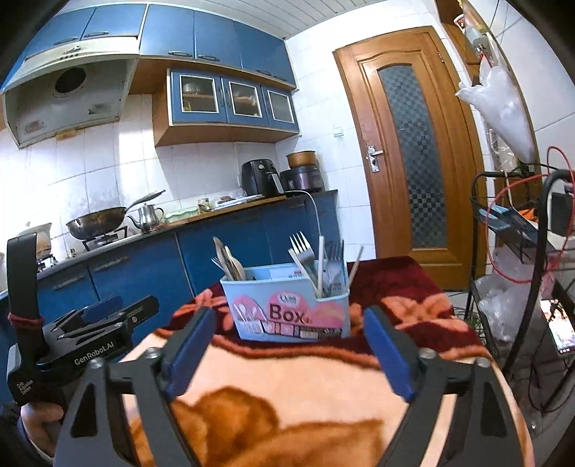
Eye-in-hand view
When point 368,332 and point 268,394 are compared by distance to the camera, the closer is point 368,332.
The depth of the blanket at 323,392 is 0.21 meters.
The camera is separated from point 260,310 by 0.32 meters.
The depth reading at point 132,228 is 1.02 meters.
